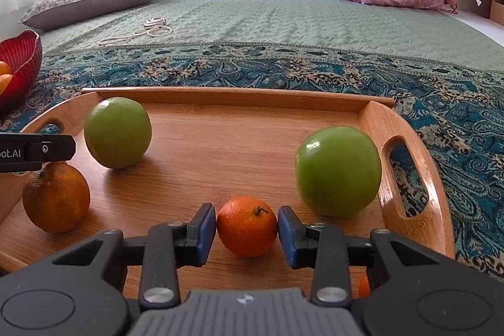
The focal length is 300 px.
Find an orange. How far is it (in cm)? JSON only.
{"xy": [246, 223], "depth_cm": 13.4}
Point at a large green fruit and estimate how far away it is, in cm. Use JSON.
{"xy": [337, 162], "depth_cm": 16.7}
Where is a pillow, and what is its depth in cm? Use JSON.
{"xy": [63, 8], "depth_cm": 103.8}
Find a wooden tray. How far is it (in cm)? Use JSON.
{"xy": [220, 144], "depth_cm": 26.7}
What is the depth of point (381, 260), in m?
0.071
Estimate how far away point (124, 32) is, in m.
0.737
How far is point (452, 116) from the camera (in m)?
0.308
